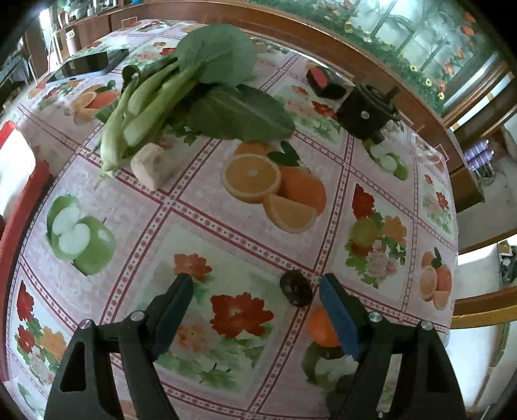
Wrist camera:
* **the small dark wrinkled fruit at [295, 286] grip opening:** 18 millimetres
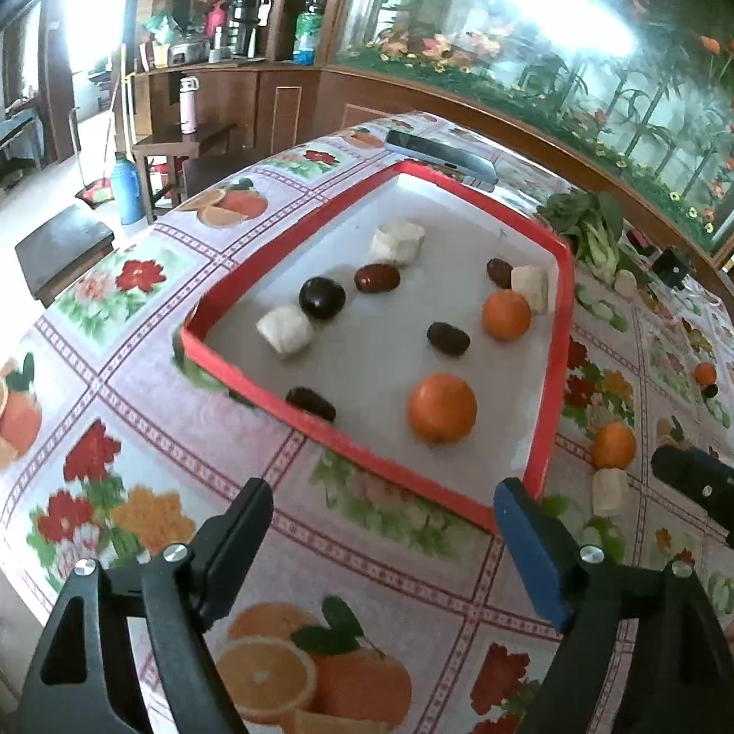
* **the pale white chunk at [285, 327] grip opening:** 24 millimetres
